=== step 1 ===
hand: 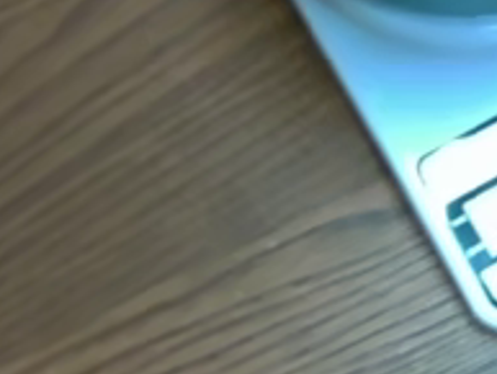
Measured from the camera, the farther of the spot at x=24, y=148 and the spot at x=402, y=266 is the spot at x=24, y=148.
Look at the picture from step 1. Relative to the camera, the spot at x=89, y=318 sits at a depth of 12 inches.
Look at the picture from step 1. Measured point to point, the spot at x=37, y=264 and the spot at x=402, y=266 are 5 inches apart.
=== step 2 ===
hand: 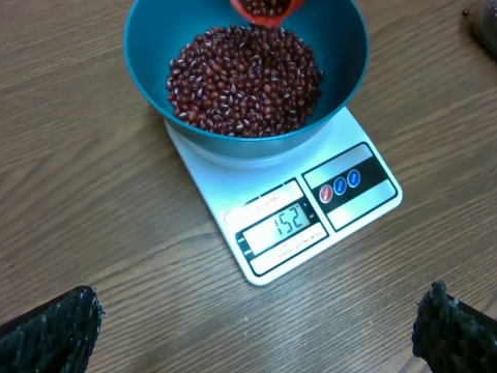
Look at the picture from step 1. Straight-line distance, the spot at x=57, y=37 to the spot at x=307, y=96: 4 inches.
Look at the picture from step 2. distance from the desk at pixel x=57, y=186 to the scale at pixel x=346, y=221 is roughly 10 inches
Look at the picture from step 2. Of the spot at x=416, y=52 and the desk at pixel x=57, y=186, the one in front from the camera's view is the desk at pixel x=57, y=186.
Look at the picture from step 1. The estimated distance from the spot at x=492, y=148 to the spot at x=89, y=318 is 6 inches.
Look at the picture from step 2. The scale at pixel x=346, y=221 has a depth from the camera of 11 inches.
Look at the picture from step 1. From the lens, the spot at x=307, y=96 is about 12 inches away.
